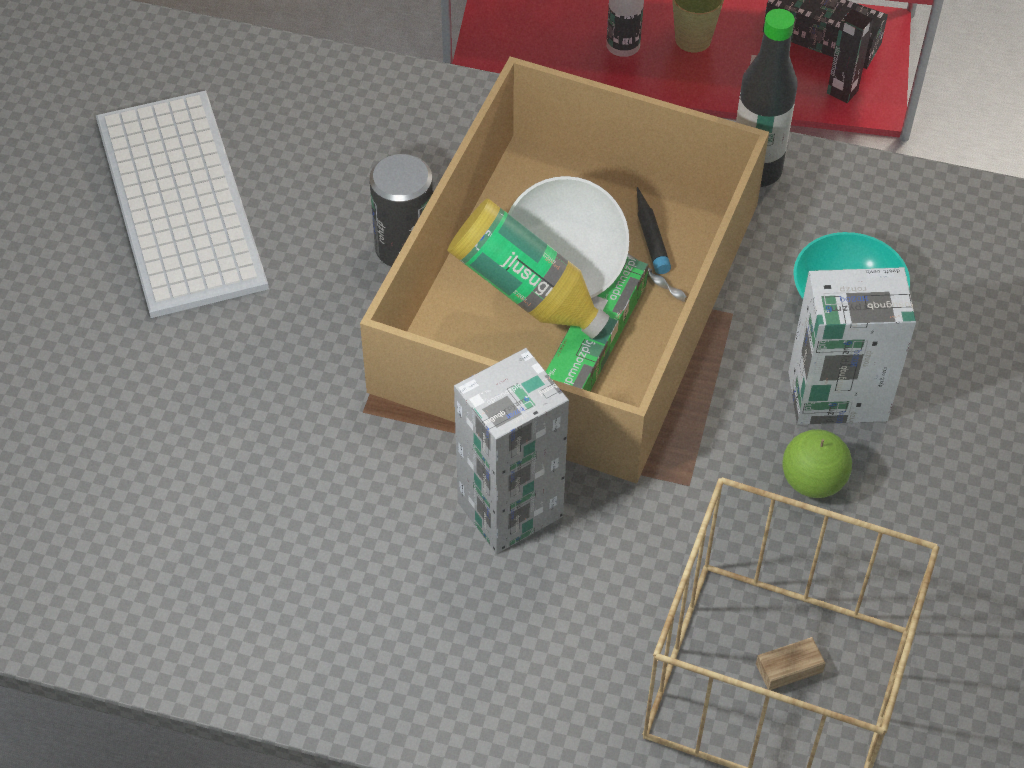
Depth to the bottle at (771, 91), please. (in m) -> About 2.09 metres from the camera.
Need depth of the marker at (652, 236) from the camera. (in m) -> That's 2.14 metres.
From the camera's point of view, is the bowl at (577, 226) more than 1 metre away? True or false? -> true
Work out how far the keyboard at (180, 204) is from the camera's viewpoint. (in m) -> Around 2.17 metres.
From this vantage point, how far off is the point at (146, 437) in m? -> About 2.01 metres from the camera.
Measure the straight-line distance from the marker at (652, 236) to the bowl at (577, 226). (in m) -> Roughly 0.10 metres.
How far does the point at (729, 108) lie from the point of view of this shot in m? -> It's roughly 3.40 metres from the lens.
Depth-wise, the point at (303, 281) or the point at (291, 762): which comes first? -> That would be the point at (303, 281).
